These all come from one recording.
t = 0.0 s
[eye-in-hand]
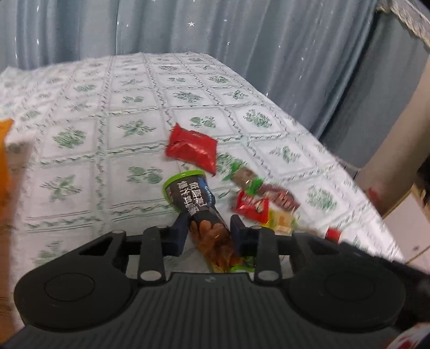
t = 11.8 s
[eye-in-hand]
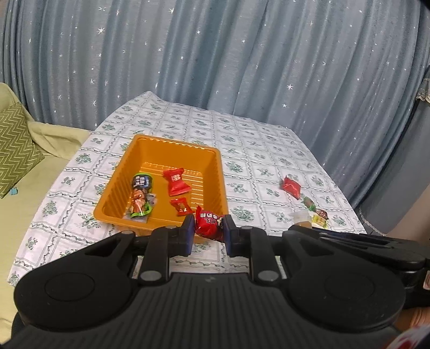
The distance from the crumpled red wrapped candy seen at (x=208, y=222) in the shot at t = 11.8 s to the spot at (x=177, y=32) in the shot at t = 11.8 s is 92 cm.
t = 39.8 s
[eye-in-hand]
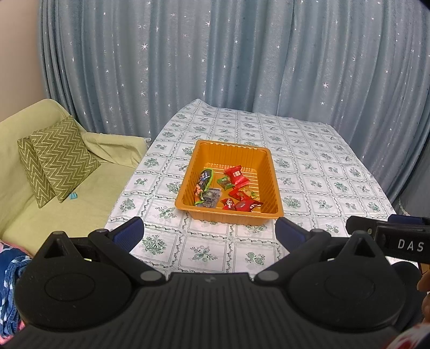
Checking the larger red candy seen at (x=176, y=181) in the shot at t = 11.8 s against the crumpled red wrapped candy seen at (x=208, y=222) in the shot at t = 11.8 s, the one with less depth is the crumpled red wrapped candy.
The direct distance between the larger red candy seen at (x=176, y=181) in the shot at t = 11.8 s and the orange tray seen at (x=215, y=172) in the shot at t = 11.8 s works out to 9 cm.
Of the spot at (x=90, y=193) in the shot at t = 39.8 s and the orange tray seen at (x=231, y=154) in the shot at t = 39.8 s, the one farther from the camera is the spot at (x=90, y=193) in the shot at t = 39.8 s.
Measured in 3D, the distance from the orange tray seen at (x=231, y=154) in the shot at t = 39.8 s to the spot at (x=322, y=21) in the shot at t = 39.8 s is 90 cm.
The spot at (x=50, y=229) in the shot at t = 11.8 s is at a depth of 27 cm.
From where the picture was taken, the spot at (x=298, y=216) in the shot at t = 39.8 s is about 45 cm away.
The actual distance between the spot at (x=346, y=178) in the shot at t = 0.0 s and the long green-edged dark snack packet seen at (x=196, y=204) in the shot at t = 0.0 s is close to 26 cm.
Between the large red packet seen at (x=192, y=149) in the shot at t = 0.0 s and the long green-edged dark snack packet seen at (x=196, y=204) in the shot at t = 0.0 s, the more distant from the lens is the large red packet.
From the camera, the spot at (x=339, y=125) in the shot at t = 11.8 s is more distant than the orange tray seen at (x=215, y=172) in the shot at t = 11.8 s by 53 cm.
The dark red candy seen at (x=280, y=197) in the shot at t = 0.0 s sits 21 cm from the camera.
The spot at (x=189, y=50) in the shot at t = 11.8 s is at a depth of 81 cm.
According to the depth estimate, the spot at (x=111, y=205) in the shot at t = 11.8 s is 31 cm from the camera.
